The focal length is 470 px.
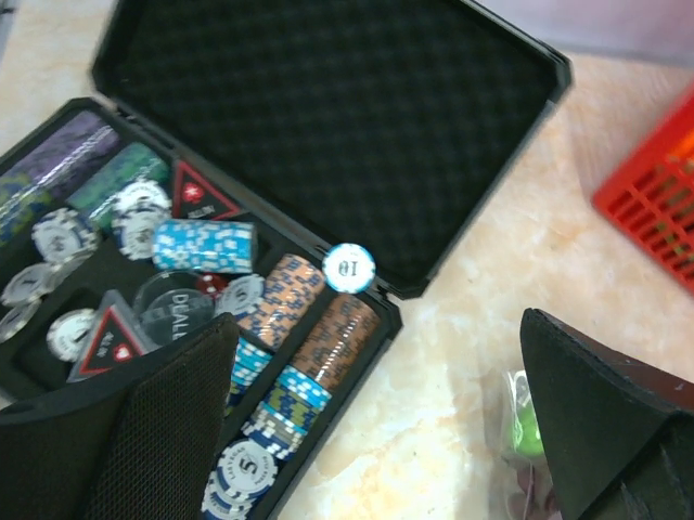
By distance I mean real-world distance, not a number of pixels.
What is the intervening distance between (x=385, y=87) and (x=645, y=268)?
1.100ft

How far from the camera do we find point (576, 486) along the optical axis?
99 millimetres

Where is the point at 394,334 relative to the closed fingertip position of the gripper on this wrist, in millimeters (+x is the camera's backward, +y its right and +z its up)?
(-218, 26, -39)

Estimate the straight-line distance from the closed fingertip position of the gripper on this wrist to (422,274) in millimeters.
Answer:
224

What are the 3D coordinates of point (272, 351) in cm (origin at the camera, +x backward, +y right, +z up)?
(-35.0, -5.4, -6.7)

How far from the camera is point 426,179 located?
36.8 centimetres

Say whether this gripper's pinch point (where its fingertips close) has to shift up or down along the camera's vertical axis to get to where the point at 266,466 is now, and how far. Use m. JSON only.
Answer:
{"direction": "down", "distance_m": 0.124}

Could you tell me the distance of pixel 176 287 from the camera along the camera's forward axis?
1.143ft

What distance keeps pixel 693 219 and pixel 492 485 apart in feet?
0.95

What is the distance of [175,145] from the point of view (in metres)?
0.40

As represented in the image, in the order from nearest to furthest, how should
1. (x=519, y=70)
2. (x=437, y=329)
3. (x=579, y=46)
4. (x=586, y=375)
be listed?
(x=586, y=375) < (x=519, y=70) < (x=437, y=329) < (x=579, y=46)

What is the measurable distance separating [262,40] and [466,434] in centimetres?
36.9

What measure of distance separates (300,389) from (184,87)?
269 millimetres

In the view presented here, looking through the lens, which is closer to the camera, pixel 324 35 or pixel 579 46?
pixel 324 35

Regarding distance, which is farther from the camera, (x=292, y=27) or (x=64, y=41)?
(x=64, y=41)

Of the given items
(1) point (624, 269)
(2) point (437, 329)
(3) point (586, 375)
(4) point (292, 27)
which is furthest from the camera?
(1) point (624, 269)

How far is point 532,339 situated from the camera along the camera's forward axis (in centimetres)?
13.3

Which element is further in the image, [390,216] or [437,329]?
[437,329]

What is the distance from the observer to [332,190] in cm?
38.9

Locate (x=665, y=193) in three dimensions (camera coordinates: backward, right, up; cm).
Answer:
(-39.3, 28.3, 5.9)

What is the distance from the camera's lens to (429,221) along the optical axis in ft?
1.22

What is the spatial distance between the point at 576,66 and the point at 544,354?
560mm

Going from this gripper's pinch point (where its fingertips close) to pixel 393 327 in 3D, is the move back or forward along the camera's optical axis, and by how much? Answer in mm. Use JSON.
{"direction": "forward", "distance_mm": 219}

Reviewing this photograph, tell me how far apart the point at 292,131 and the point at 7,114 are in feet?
0.91

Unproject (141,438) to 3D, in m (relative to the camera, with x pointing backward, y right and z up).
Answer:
(-0.089, -0.038, -0.033)

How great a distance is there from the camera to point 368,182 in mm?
381

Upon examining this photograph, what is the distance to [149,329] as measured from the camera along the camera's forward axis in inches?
13.30
